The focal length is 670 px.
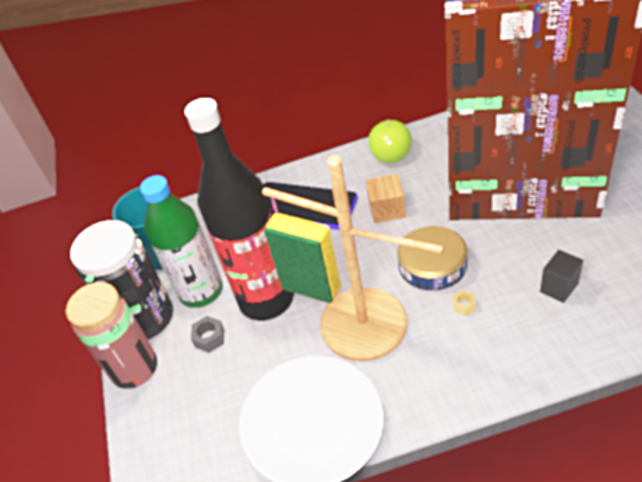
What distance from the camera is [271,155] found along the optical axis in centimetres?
248.4

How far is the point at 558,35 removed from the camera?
695 mm

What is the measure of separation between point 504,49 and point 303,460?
0.477 m

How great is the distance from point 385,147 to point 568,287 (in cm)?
32.3

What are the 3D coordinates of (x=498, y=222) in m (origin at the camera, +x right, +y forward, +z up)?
(0.231, 0.892, 0.023)

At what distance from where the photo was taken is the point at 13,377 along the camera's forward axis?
77.04 inches

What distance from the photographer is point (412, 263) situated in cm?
82.1

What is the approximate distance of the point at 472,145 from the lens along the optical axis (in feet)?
2.657

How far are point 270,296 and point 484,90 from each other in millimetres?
340

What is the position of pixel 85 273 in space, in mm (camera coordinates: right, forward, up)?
(-270, 747, -37)

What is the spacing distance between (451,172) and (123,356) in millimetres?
454

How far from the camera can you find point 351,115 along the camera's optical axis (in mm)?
2574

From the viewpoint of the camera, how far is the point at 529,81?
73.8cm

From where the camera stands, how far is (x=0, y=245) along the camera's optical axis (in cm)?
238.1

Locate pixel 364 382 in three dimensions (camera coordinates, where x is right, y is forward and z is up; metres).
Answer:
(0.047, 0.733, -0.155)

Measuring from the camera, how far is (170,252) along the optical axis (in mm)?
788
